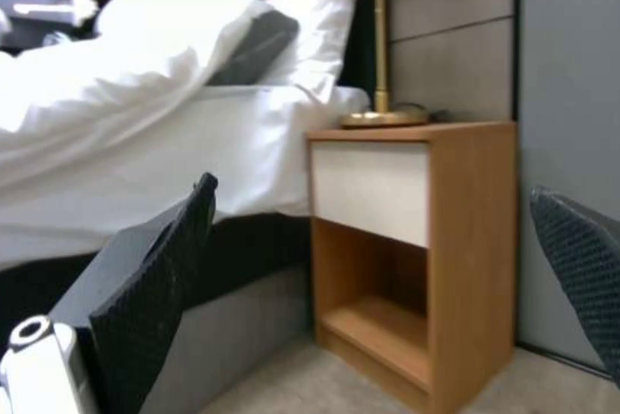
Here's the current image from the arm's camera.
the wooden nightstand located at (415, 220) width - 48.5 cm.
the wooden nightstand located at (415, 220) distance to camera - 66.6 cm.
